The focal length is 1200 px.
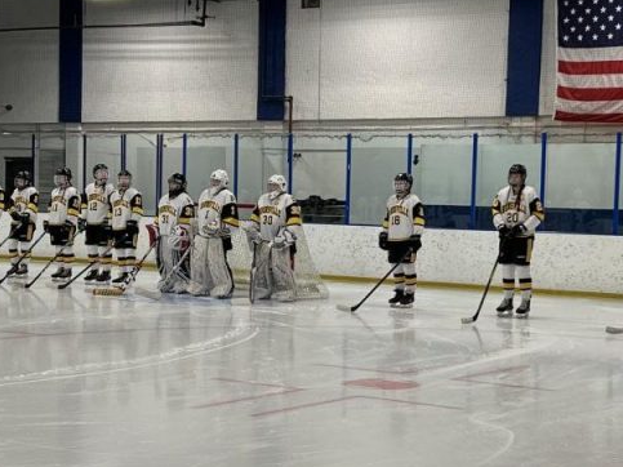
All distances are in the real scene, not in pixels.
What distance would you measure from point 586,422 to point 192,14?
16810mm

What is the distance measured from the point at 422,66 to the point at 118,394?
43.8ft

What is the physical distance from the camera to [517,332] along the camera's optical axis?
10643 millimetres

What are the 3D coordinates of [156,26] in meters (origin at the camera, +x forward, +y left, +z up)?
(22.16, 2.83, 3.79)

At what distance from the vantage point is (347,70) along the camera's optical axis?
2012 cm

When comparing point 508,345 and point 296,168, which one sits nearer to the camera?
point 508,345

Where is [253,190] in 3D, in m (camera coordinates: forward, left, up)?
(18.70, 0.90, 0.67)

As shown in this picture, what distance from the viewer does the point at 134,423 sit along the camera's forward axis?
5897mm

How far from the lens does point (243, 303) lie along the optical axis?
1283cm

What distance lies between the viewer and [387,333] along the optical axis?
1031cm

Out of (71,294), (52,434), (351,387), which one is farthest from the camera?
(71,294)

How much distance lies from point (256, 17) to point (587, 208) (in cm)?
822

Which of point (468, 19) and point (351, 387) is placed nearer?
point (351, 387)

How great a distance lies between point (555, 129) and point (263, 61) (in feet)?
18.2

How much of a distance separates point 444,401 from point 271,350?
94.7 inches

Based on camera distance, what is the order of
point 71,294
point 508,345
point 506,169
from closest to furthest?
point 508,345 → point 71,294 → point 506,169

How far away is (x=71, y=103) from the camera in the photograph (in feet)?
76.2

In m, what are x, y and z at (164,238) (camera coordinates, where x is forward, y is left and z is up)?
(13.95, 1.70, -0.05)

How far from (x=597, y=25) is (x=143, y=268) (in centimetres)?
763

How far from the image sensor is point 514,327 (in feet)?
36.4

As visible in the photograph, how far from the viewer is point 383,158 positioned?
17.0 meters

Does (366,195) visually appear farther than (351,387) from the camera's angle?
Yes

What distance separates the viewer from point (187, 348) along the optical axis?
351 inches
